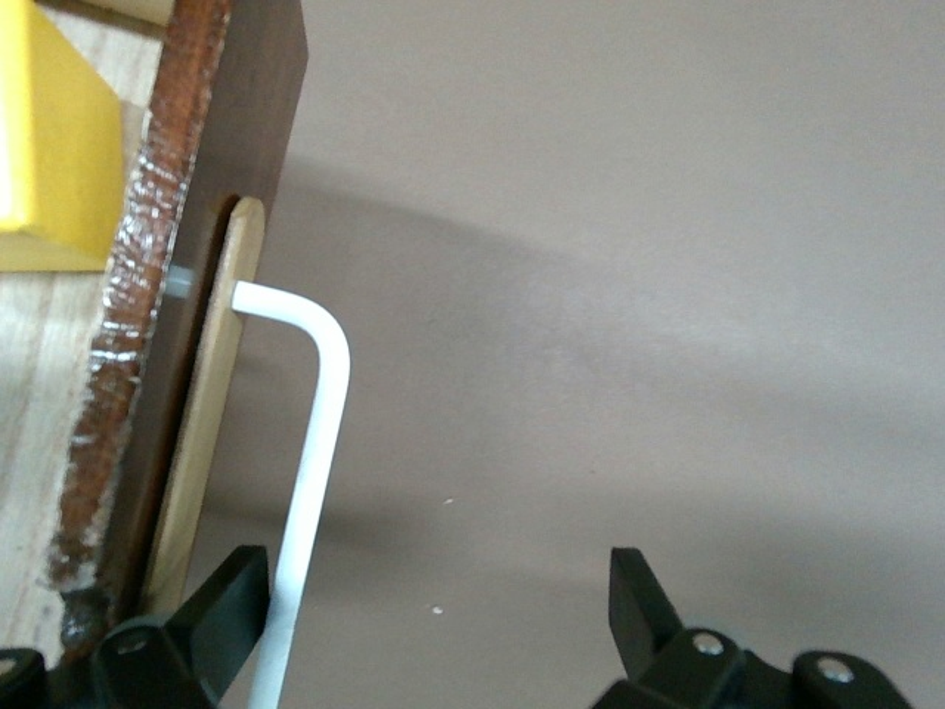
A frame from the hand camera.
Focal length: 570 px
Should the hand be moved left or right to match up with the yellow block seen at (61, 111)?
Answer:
left
